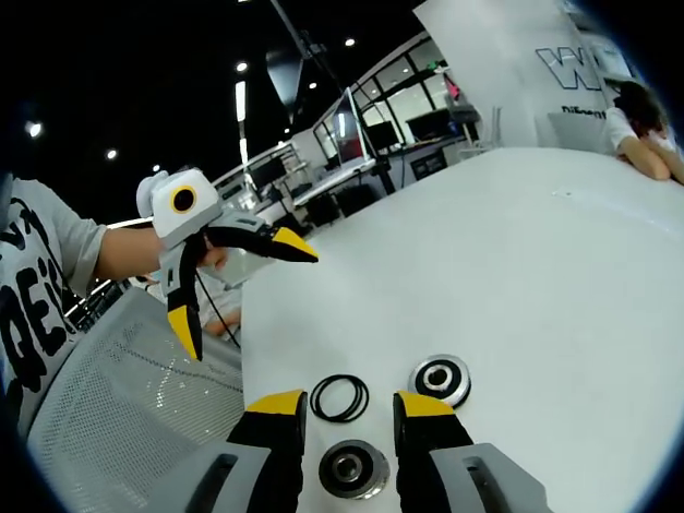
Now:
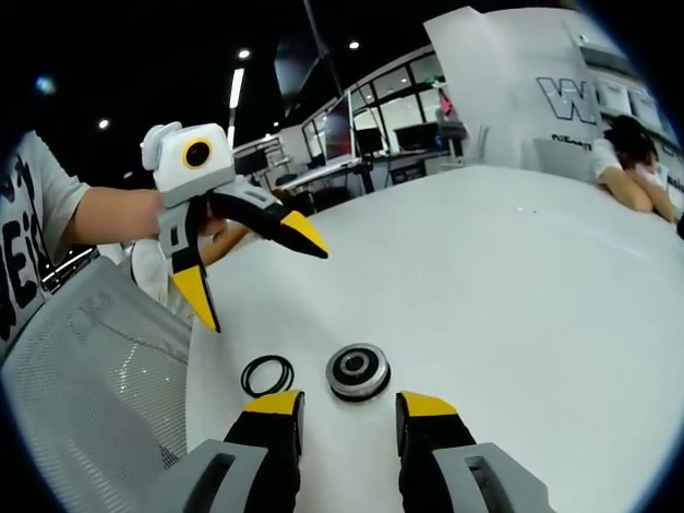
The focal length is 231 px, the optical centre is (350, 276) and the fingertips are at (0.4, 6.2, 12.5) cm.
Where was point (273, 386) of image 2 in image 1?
[348, 407]
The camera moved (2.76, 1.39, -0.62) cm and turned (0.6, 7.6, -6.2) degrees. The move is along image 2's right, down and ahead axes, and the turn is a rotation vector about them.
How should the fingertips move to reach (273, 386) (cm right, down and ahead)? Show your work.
Match in image 1: (348, 407)
Lens distortion: too large to triangulate
Depth ≈ 15.9 cm
Right of the camera ≈ -6.0 cm
Down from the camera ≈ 8.6 cm
Offset = (right, down, depth) - fingertips = (-6.0, 8.6, 15.9) - (0.4, 6.2, 12.5) = (-6.4, 2.4, 3.4) cm
Between the fingers? no
